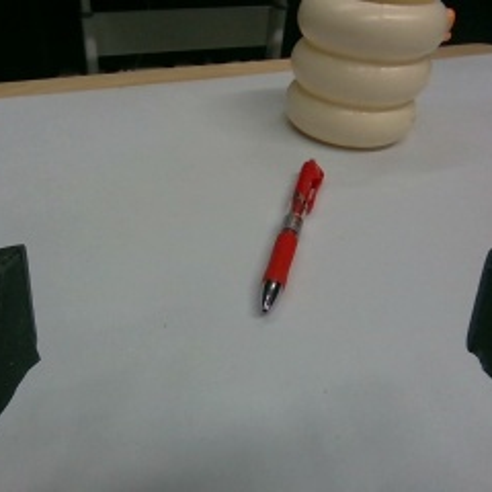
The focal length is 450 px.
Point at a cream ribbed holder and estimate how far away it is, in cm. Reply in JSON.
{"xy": [361, 64], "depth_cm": 30.0}
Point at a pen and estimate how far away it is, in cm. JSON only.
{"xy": [310, 179], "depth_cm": 29.0}
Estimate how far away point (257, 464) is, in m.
0.16
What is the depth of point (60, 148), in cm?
32.7
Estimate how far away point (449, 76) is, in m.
0.49
